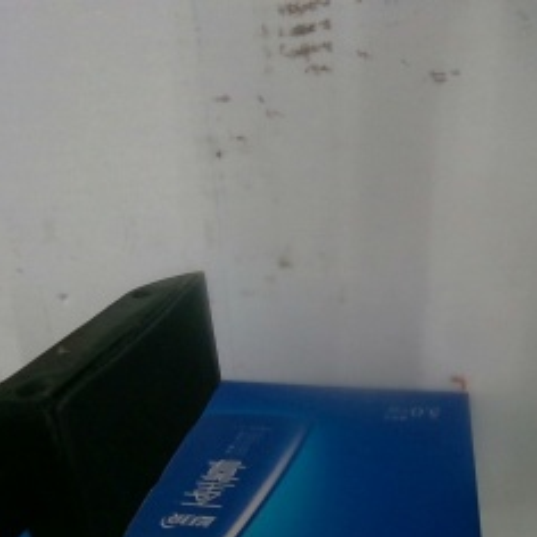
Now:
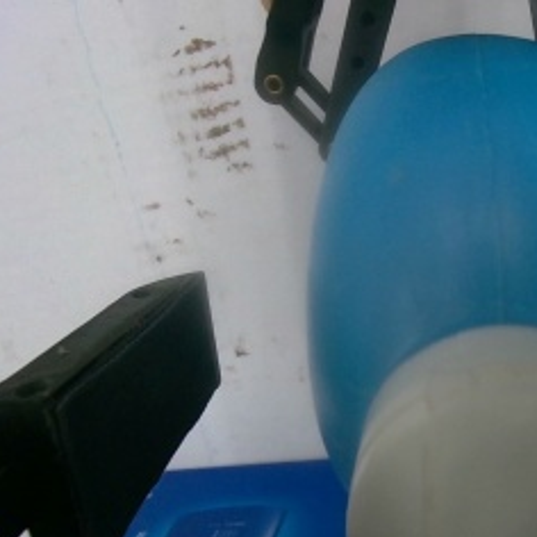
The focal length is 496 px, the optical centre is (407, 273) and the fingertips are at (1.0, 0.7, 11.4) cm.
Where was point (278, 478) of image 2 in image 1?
[307, 396]
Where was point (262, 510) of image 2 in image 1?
[290, 420]
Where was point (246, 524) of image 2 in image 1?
[272, 429]
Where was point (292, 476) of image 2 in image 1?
[325, 397]
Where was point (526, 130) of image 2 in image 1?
out of view
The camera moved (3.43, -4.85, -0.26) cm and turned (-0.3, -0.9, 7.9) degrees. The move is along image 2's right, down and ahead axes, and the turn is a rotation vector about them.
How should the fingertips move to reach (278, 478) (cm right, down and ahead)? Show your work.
In image 1: (307, 396)
Lens distortion: small
Corrected for the turn = (307, 396) rotated by (0.3, 0.9, -7.9) degrees = (333, 405)
Disparity in y = 405 − 478 = -73 px
Pixels from centre = 405 − 273 = 132 px
Depth = (focal length × move down − pixels from centre × move ahead) / disparity = (496 × (-4.85) − 132 × (-0.26)) / (-73) = (-2405.6 − (-34.32)) / (-73) = -2371.28 / (-73) = 32.5 cm
Right of the camera = (x − centre x) × depth / focal length = (278 − 407) × 32.5 / 496 = -8.5 cm
Down from the camera = (y − centre y) × depth / focal length = (478 − 273) × 32.5 / 496 = 13.4 cm
From the fingertips = (right, down, depth) − fingertips = (-8.5, 13.4, 32.5) − (1.0, 0.7, 11.4) = (-9.5, 12.7, 21.1) cm
If I closed now, would that point be between the fingertips? no
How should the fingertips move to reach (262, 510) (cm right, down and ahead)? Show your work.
In image 1: (290, 420)
Lens distortion: small
Corrected for the turn = (290, 420) rotated by (0.3, 0.9, -7.9) degrees = (319, 431)
Disparity in y = 431 − 510 = -79 px
Pixels from centre = 431 − 273 = 158 px
Depth = (focal length × move down − pixels from centre × move ahead) / disparity = (496 × (-4.85) − 158 × (-0.26)) / (-79) = (-2405.6 − (-41.08)) / (-79) = -2364.52 / (-79) = 29.9 cm
Right of the camera ≈ -8.9 cm
Down from the camera ≈ 14.5 cm
From the fingertips = (right, down, depth) − fingertips = (-8.9, 14.5, 29.9) − (1.0, 0.7, 11.4) = (-9.9, 13.8, 18.5) cm
If I closed now, would that point be between the fingertips? no
